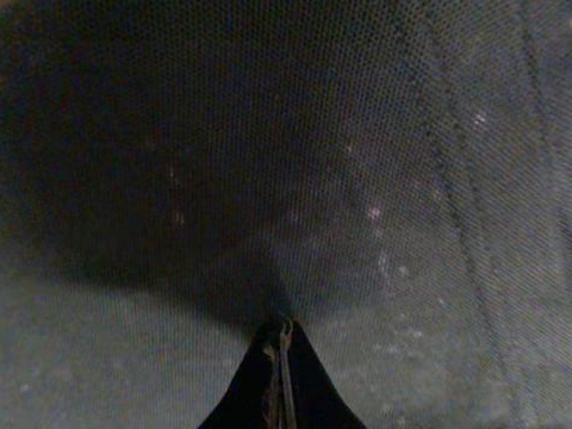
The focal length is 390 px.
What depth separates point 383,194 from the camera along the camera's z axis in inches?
3.38

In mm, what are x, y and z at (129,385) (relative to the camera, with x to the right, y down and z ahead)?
(-44, 49, 108)

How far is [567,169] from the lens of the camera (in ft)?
0.279

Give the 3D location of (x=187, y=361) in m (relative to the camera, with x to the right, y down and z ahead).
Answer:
(-0.027, 0.040, 0.105)

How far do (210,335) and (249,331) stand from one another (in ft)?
0.034

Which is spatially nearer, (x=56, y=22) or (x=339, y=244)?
(x=56, y=22)

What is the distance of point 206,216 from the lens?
0.087 meters

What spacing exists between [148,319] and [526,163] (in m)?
0.096

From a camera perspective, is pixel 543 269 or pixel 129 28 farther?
pixel 543 269

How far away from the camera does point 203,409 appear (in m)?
0.112

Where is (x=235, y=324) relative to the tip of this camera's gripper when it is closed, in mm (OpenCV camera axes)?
(-11, -6, 5)

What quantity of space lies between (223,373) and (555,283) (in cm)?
8.9

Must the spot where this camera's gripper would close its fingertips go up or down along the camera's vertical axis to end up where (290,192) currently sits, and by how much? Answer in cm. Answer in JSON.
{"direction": "up", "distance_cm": 3.9}

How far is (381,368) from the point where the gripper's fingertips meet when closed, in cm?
3.2

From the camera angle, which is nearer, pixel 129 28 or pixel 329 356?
pixel 129 28

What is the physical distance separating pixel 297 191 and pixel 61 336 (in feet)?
0.244

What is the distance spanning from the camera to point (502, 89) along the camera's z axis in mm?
77

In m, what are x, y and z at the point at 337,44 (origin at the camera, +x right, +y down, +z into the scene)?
(0.010, -0.032, 0.073)

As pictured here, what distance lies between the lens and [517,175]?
8.5 centimetres

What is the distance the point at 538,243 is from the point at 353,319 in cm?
4.7

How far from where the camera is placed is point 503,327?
0.101 meters

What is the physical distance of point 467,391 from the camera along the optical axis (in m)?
0.109

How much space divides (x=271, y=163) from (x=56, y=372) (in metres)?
0.085

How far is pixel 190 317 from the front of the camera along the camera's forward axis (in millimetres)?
98

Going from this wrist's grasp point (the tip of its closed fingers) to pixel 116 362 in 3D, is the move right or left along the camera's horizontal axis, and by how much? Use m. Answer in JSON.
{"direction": "left", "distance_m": 0.044}
